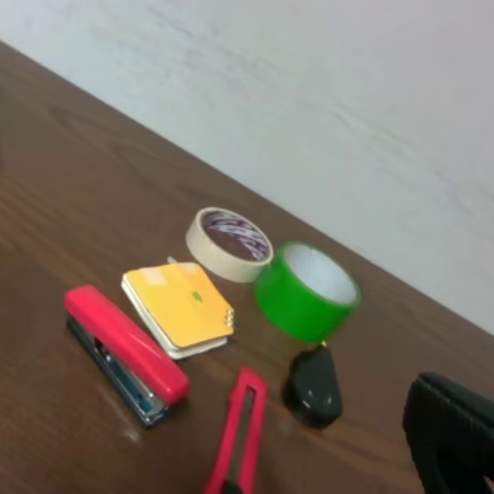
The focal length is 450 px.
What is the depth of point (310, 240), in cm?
58.3
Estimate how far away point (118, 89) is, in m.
0.630
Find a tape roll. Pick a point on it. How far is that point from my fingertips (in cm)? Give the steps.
Where the fingertips would meet: at (189, 408), depth ≈ 9.5 cm
Tape roll: at (306, 287), depth ≈ 38.5 cm
Ahead = object depth - fingertip depth = 38.5 - 9.5 = 29.0 cm
Right of the fingertips ≈ 10.0 cm
Down from the fingertips ≈ 0.2 cm
Distance = √(ahead² + right² + down²) = √(29.0² + 10.0² + 0.2²) = 30.7 cm
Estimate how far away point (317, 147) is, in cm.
57.4
